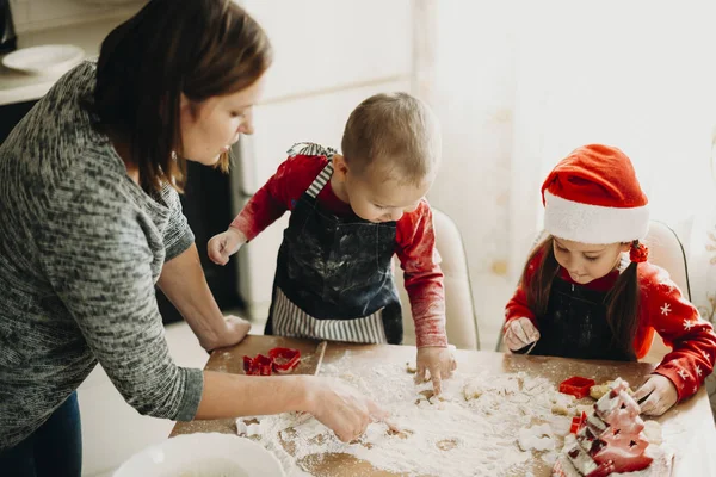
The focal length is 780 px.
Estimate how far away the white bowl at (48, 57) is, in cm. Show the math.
Edge pixels: (1, 62), (84, 56)
Real span parallel to the image plane: about 25.6 cm
Span in the image = sqrt((84 - 1)^2 + (62 - 56)^2) = 83 px
Depth = focal length * real span / span in the image = 780 * 25.6 / 83 = 240.6 cm
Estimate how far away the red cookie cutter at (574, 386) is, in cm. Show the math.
Edge pixels: (558, 384), (590, 391)
Real span parallel to the image plane: about 5.7 cm
Span in the image = sqrt((590 - 558)^2 + (391 - 384)^2) = 33 px
Depth = focal length * real span / span in the image = 780 * 5.7 / 33 = 134.7 cm
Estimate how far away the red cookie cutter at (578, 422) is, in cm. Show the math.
Edge pixels: (582, 411), (576, 434)
Real span parallel to the image plane: about 3.8 cm
Span in the image = sqrt((582 - 576)^2 + (434 - 411)^2) = 24 px
Depth = focal length * real span / span in the image = 780 * 3.8 / 24 = 123.5 cm
